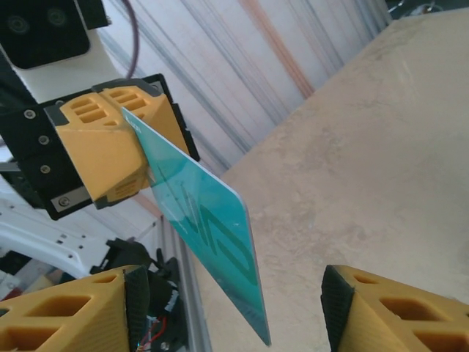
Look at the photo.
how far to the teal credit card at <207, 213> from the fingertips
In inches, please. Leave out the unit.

1.2

